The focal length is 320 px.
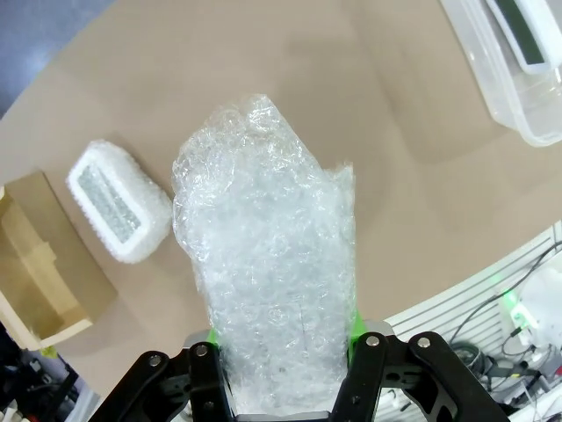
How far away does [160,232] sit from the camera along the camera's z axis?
37.2 centimetres

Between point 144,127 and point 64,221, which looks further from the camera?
point 64,221

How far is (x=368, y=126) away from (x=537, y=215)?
31.8 cm

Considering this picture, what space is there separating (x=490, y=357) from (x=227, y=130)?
0.84 meters

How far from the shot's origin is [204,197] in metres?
0.10

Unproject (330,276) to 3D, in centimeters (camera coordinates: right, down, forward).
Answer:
(1.6, 2.0, 10.7)

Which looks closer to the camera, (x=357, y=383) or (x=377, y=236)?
(x=357, y=383)

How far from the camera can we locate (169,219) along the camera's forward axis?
0.38 metres

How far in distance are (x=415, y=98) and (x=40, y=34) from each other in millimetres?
1841

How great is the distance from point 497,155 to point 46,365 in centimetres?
285.6

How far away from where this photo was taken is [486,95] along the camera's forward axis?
331 mm

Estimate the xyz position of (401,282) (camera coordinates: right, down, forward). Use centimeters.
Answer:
(17.1, 9.6, 43.7)

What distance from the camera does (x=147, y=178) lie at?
1.268 feet

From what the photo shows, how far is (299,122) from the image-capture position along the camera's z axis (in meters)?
0.37

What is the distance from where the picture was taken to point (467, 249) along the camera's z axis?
41.5cm

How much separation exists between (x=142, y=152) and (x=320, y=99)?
239 mm

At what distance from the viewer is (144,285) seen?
0.46 meters

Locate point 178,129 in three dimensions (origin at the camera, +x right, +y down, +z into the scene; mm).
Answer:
(-133, -110, 380)

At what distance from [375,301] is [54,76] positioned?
0.59 meters

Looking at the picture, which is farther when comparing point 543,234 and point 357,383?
point 543,234

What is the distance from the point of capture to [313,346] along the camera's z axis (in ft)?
0.37

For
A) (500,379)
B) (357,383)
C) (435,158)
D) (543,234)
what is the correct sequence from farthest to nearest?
(500,379) > (543,234) > (435,158) > (357,383)

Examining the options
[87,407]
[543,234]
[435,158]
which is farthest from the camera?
[87,407]
